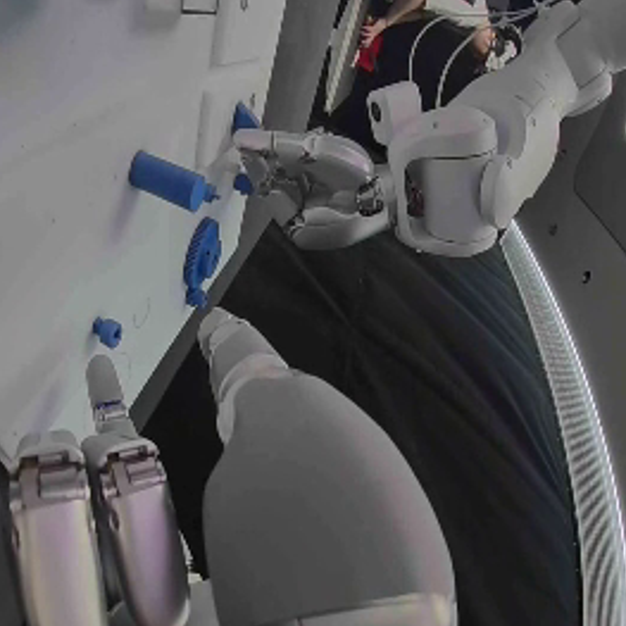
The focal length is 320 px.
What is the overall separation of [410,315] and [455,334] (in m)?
0.286

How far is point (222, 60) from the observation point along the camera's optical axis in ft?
0.691

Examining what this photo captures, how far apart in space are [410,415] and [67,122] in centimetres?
102.6

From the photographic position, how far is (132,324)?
0.701 feet

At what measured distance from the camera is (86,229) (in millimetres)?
120

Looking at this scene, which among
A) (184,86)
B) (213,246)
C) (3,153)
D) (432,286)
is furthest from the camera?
(432,286)

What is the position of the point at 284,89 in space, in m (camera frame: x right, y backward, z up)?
(-0.026, -0.469, 0.275)

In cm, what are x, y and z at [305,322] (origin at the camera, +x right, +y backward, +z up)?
(-2.1, -99.4, -2.3)

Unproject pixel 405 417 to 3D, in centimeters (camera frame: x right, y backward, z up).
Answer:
(29.2, -97.4, -24.1)

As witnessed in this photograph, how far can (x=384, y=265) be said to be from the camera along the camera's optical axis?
1518mm

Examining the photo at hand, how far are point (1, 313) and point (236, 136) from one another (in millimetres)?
227

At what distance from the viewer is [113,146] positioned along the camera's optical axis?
123 millimetres

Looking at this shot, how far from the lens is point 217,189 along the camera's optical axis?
1.020 ft

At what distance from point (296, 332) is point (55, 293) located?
0.844 metres

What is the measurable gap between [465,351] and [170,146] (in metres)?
1.472

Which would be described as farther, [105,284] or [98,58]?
[105,284]

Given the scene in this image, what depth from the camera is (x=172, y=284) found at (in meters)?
0.272

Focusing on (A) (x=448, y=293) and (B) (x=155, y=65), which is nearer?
(B) (x=155, y=65)

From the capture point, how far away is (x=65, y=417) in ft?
0.463

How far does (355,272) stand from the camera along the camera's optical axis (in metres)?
1.336

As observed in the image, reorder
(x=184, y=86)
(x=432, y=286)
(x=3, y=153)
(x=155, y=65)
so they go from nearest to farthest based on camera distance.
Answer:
(x=3, y=153) → (x=155, y=65) → (x=184, y=86) → (x=432, y=286)

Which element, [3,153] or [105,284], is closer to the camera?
[3,153]

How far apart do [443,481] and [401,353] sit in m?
0.383
